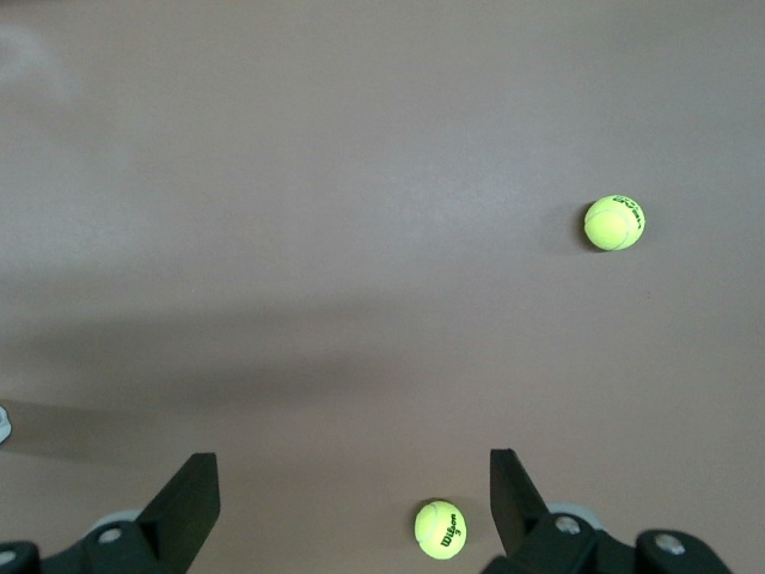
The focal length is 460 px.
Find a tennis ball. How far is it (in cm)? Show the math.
Location: (614, 220)
Edge pixels: (614, 195), (614, 249)
Size in the image = 249 - 195 = 54 px
Real size ≈ 6.4 cm
Depth = focal length · real size / size in the image = 460 · 6.4 / 54 = 54.5 cm
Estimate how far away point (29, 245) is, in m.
0.611
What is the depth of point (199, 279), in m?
0.614
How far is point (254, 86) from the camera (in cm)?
58.5
